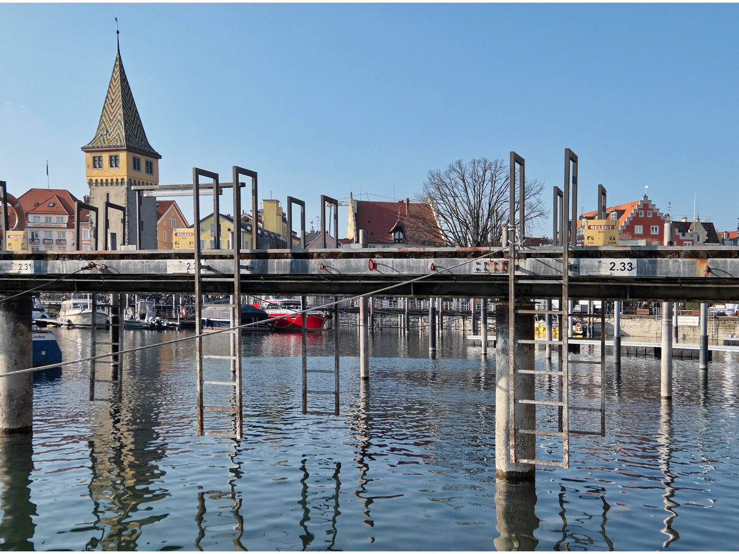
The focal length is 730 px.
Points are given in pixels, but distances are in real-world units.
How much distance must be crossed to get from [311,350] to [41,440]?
110 feet

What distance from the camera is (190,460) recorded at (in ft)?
61.2

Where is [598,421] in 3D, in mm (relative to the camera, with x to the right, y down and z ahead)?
(7598, 4799, 24114)

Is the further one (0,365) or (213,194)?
(0,365)

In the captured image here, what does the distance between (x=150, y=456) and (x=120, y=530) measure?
591cm

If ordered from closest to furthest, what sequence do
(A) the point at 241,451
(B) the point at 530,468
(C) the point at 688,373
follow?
(B) the point at 530,468 < (A) the point at 241,451 < (C) the point at 688,373

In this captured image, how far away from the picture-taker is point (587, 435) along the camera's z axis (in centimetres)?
2154

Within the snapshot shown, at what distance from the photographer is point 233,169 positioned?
54.3ft

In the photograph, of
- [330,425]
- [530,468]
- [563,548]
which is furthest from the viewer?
[330,425]

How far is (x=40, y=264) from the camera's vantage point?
18.7 meters

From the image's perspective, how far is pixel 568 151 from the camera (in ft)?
46.7

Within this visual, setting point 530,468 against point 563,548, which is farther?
point 530,468

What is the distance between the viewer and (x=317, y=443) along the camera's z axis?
67.6 ft

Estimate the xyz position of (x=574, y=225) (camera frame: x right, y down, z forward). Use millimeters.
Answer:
(4309, -1084, 15250)

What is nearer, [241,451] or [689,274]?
[689,274]

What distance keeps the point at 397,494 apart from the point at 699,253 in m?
7.84

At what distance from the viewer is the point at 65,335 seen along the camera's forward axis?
67289mm

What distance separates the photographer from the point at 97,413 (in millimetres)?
25535

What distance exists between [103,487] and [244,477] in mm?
3092

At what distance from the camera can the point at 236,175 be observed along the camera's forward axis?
54.0 ft

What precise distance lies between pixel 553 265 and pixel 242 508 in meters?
7.88

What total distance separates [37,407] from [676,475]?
72.4 feet

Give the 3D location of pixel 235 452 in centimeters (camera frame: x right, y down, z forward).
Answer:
(-360, 471, 1953)
